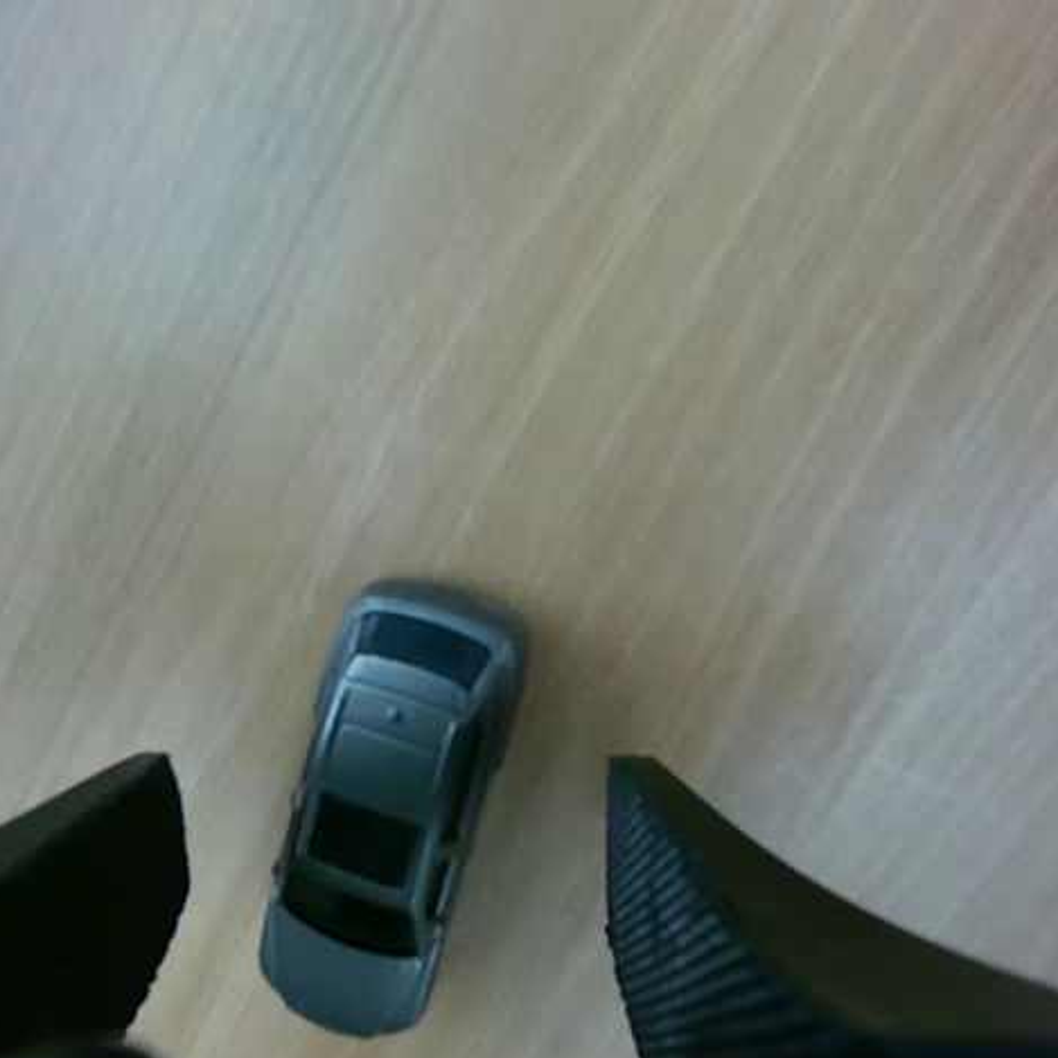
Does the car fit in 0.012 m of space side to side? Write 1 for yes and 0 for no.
0
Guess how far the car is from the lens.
In camera coordinates, the car has a depth of 0.115 m.
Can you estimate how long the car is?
At full length, the car measures close to 0.067 m.
